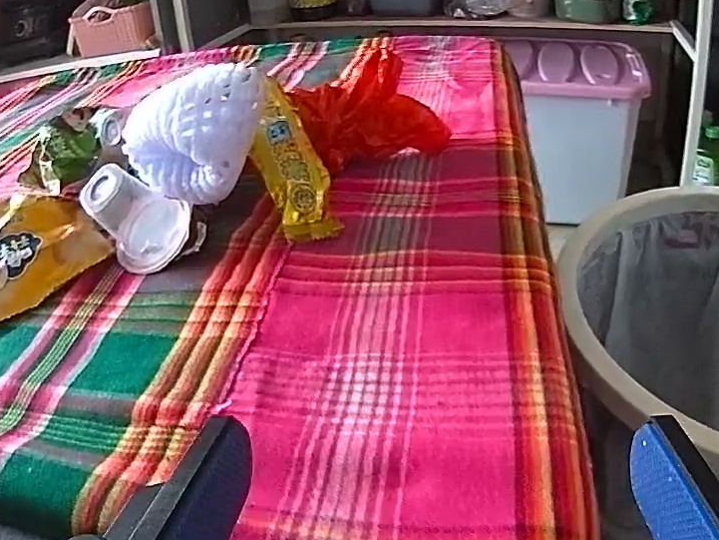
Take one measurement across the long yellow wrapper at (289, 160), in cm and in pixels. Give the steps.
Real size ≈ 2.8 cm
Endpoints: (259, 174), (315, 150)
Size in pixels = √((315 - 259)² + (174 - 150)²) = 61 px
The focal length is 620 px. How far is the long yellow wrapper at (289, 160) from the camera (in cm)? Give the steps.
Depth = focal length · real size / size in pixels = 620 · 2.8 / 61 = 28.5 cm
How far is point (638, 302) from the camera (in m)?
0.40
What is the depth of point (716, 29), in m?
1.10
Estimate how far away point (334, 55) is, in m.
0.57
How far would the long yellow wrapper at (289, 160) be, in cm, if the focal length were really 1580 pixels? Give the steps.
Depth = focal length · real size / size in pixels = 1580 · 2.8 / 61 = 72.5 cm
